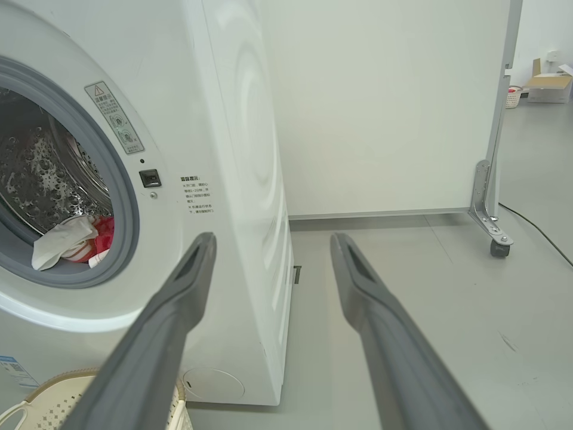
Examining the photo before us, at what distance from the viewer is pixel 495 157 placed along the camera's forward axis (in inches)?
32.14

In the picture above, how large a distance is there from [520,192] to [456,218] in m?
0.307

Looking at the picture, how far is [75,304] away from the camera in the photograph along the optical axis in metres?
0.403

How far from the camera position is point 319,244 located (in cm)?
90.4

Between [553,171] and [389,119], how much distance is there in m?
0.837

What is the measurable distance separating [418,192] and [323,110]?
0.364 metres

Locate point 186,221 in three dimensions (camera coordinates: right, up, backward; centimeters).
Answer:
(-10.5, -0.7, -30.4)

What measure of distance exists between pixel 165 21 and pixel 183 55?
0.090 feet

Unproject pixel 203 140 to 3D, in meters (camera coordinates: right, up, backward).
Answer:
(-0.075, 0.068, -0.263)

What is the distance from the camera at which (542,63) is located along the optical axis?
2.316 metres

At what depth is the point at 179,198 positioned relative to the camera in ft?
0.953

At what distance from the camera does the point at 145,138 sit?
0.277 meters

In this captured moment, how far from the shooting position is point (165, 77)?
240 millimetres

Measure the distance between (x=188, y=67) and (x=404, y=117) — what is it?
0.673m

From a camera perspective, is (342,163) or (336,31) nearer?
(336,31)

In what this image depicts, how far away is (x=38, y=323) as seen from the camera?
15.88 inches

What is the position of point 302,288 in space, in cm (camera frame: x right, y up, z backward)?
(4.1, -18.3, -74.2)

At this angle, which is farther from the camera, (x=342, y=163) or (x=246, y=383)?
(x=342, y=163)

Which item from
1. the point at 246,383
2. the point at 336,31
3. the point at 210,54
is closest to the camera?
the point at 210,54

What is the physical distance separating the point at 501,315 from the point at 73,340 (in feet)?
2.564

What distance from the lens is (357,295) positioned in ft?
0.266

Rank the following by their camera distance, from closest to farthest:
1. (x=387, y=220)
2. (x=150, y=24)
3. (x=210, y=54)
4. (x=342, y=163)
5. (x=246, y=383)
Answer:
(x=150, y=24) < (x=210, y=54) < (x=246, y=383) < (x=342, y=163) < (x=387, y=220)

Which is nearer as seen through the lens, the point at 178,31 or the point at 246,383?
the point at 178,31
